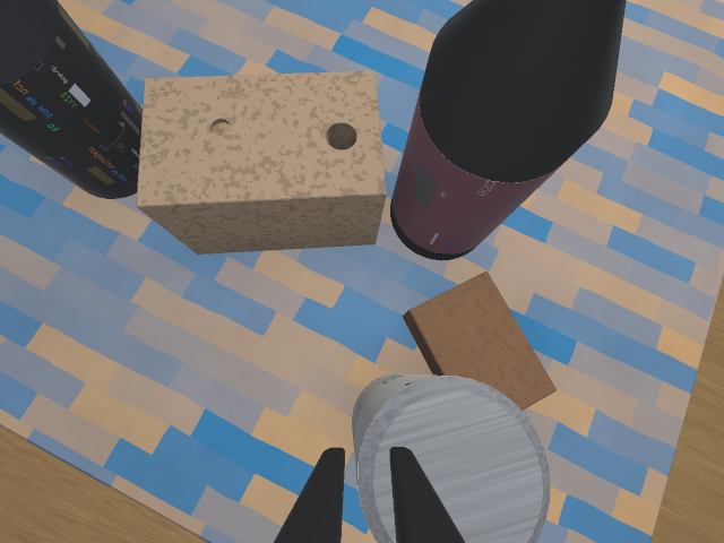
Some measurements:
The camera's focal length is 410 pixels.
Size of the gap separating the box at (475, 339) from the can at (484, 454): 0.5 centimetres
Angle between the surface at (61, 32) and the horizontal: 89°
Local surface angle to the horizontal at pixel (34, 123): 90°
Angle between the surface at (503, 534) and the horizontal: 0°
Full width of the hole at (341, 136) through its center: 1.5 centimetres
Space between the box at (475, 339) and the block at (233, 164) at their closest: 4.9 centimetres
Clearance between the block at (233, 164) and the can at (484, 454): 8.1 centimetres
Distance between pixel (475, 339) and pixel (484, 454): 11.7 centimetres
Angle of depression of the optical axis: 76°
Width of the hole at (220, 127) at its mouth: 0.9 centimetres
